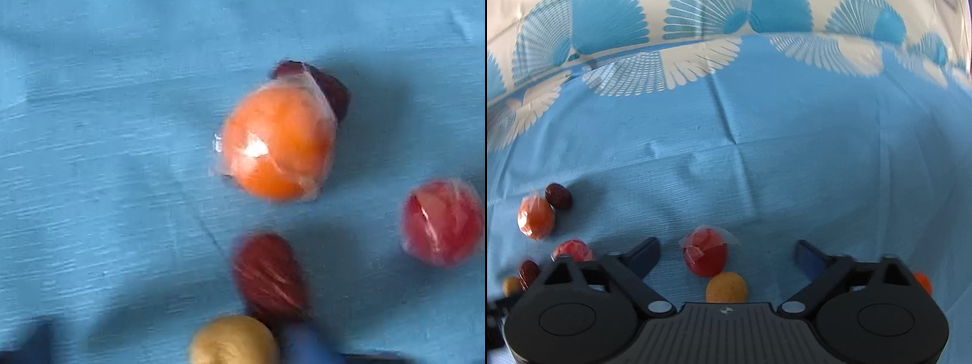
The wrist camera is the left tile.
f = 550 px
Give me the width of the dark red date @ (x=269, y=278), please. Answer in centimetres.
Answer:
approximately 2.1 cm
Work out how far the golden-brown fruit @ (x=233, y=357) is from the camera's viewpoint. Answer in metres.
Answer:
approximately 0.150 m
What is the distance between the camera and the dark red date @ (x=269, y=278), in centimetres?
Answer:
approximately 16.7 cm
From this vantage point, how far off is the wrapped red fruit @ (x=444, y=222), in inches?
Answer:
approximately 6.6 in
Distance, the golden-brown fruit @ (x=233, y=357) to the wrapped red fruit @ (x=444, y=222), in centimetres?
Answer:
approximately 8.4 cm
